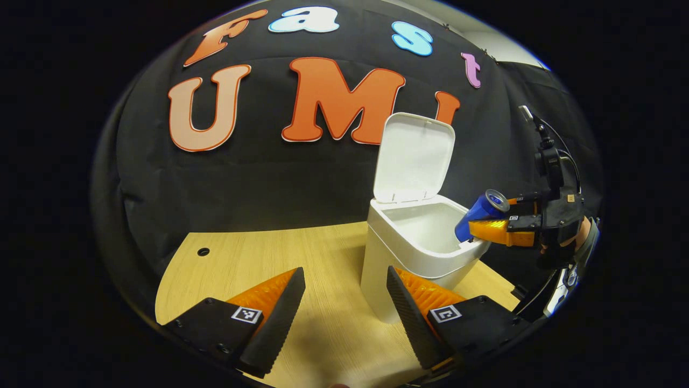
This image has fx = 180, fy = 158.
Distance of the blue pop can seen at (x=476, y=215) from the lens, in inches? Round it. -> It's roughly 9 in from the lens.
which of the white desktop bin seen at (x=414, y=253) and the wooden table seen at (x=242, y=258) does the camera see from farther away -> The wooden table is deeper.
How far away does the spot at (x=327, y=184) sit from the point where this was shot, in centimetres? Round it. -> Estimated at 64 cm.
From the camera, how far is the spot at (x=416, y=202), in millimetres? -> Maybe 401 mm.
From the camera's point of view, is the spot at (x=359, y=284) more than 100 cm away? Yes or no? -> no
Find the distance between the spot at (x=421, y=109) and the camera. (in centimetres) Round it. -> It's about 56 cm away.
